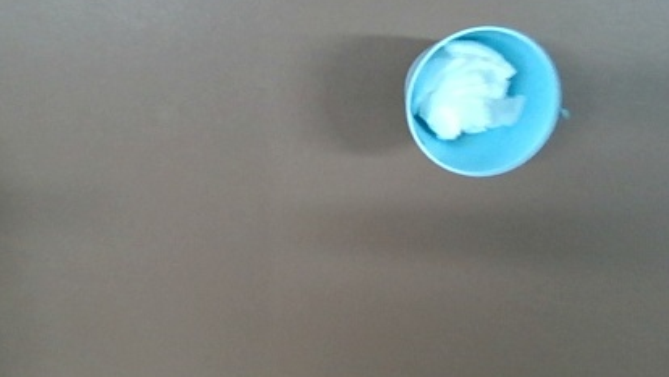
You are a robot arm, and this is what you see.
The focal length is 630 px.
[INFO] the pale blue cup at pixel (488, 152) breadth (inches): 3.3
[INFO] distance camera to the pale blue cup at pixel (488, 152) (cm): 35.5
